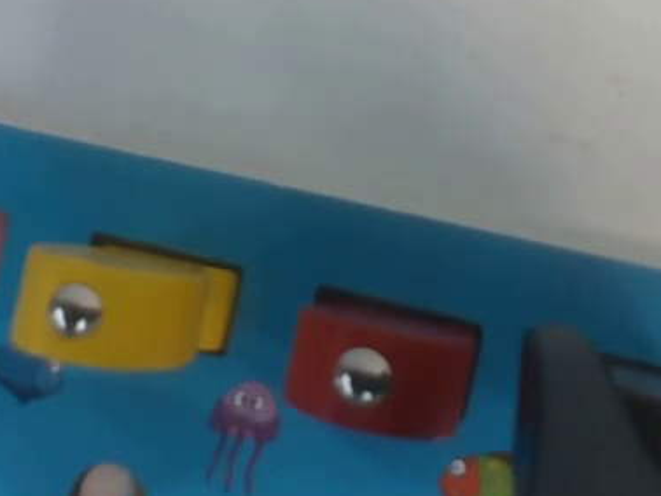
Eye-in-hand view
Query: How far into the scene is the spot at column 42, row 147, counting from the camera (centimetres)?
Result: 17
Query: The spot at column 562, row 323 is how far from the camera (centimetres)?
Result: 16
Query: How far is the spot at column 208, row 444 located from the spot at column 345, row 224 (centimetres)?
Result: 4
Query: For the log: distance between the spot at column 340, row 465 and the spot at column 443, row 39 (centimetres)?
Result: 7
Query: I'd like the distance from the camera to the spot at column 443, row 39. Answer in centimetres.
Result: 17
